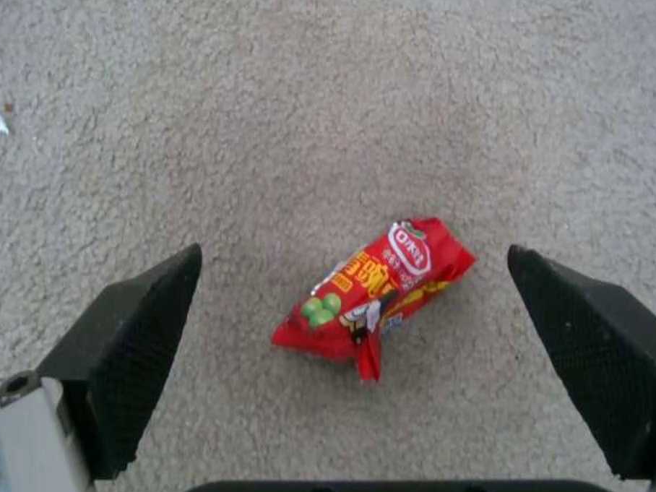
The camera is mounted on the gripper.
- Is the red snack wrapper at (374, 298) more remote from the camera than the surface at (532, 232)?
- Nope
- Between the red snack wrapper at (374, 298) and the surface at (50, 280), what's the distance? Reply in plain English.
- Roughly 5.1in.
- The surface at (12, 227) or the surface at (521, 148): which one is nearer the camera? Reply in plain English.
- The surface at (12, 227), it seems.
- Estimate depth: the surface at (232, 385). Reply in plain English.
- Estimated at 5.4in.
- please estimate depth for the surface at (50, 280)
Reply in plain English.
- I'd estimate 5.5in.
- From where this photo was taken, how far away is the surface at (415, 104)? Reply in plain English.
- I'd estimate 6.8in.
